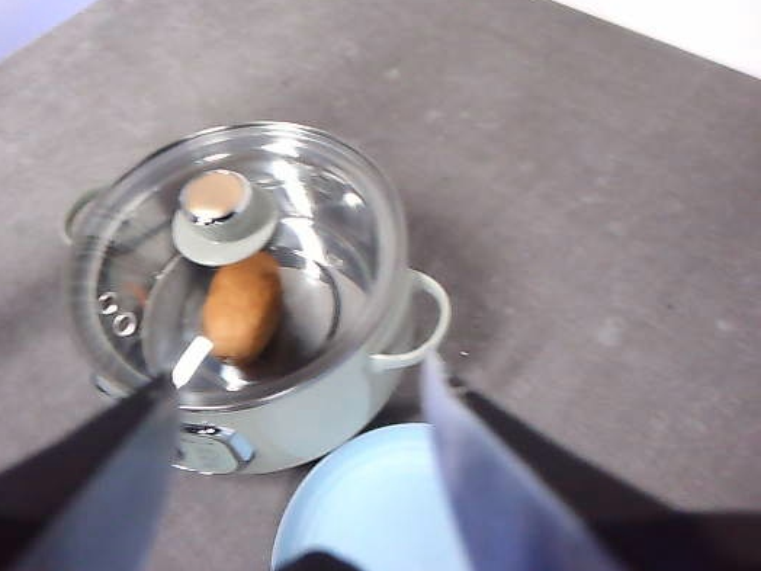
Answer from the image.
the lid located at (233, 192) vs the plate located at (372, 509) farther: the plate
the lid located at (233, 192)_width: 0.231 meters
the potato located at (243, 305) depth (from camera): 0.462 meters
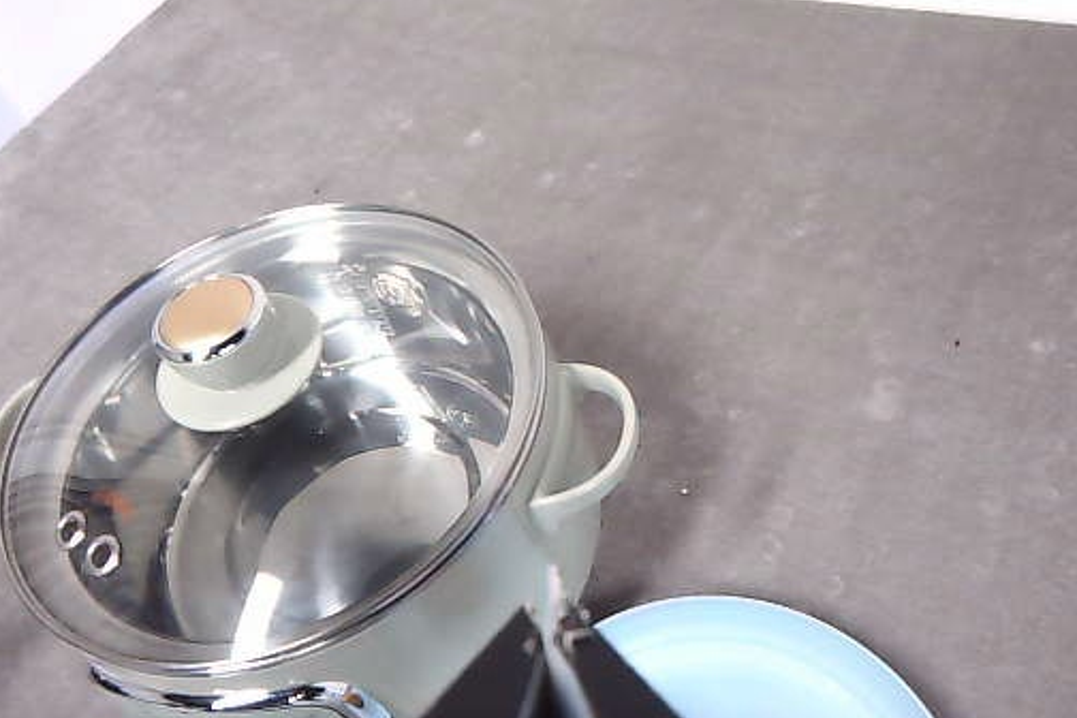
the lid located at (182, 460) depth (from camera): 0.486 meters
